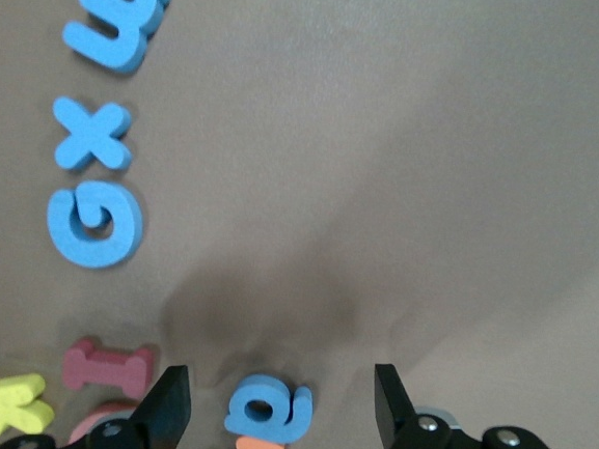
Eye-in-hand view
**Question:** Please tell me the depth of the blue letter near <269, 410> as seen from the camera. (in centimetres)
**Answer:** It's roughly 16.5cm from the lens.

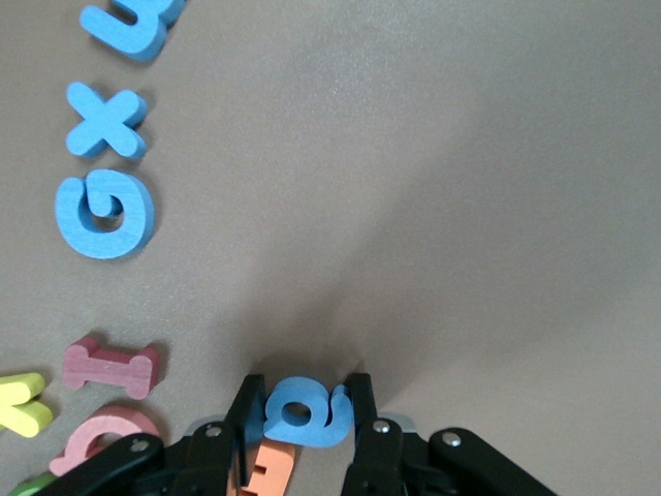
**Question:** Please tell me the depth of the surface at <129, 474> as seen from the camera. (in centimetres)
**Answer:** It's roughly 9.9cm from the lens.

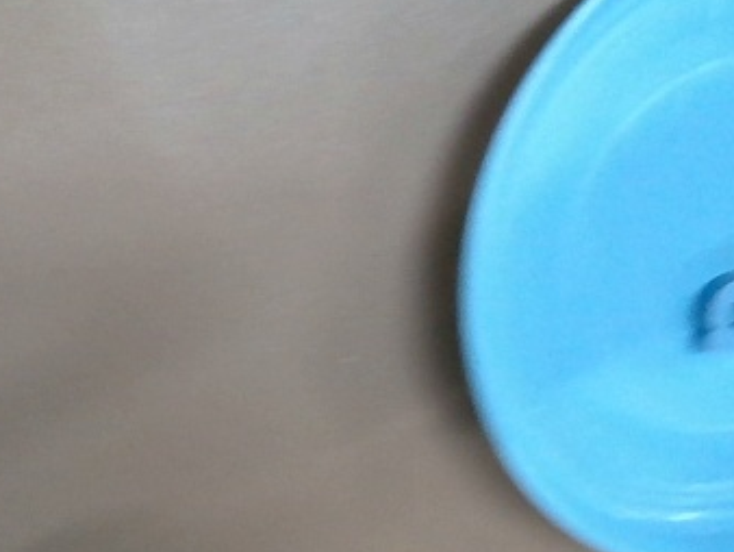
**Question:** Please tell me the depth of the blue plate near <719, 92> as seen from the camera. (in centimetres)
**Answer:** It's roughly 26.0cm from the lens.

